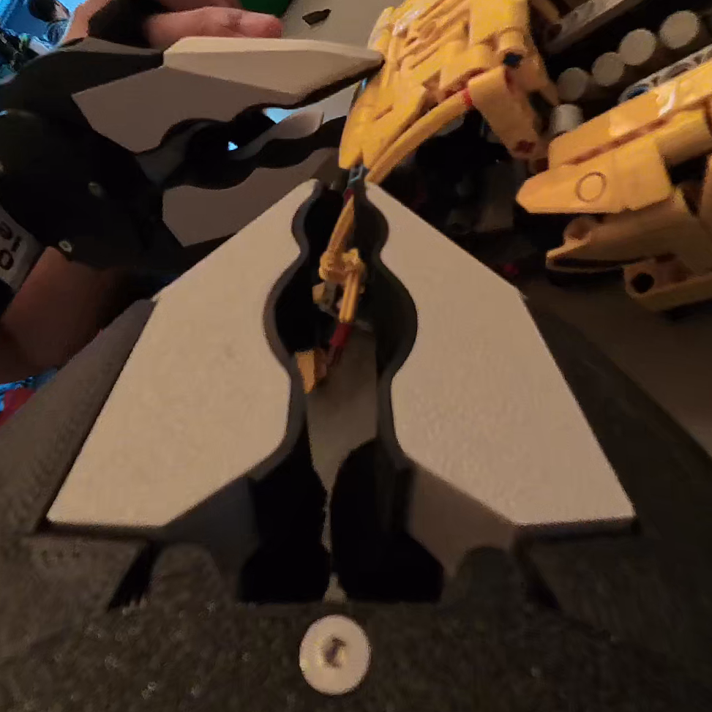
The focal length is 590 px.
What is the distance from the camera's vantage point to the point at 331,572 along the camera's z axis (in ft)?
0.656

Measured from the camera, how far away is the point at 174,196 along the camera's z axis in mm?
200

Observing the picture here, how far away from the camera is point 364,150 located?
14.4 centimetres

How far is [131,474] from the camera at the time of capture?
0.072 m

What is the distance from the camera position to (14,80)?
0.180 m

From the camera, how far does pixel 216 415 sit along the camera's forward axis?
0.078 metres

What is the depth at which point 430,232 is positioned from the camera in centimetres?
11.0

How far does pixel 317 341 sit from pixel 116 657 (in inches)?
7.39

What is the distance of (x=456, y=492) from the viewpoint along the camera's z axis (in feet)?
0.232

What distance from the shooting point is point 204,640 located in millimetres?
56

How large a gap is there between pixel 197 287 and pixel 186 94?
10.0 centimetres

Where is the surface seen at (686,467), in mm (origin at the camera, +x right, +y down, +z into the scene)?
(39, 12, 74)

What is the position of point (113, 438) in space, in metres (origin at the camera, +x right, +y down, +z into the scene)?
(-0.030, 0.009, 0.076)

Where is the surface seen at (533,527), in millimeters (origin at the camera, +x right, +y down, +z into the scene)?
(19, 17, 68)
